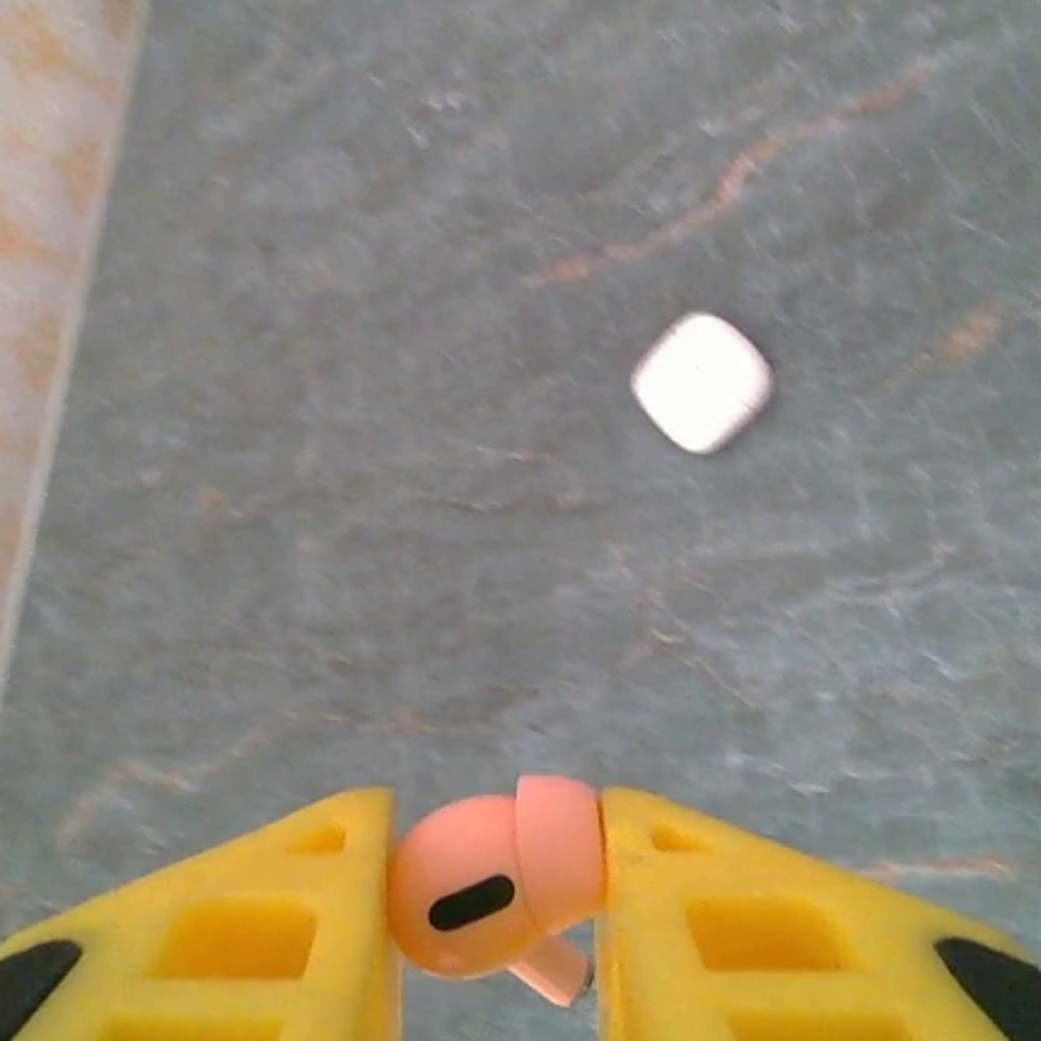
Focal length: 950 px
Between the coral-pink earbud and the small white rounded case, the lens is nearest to the coral-pink earbud.
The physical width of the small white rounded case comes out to 45 millimeters.
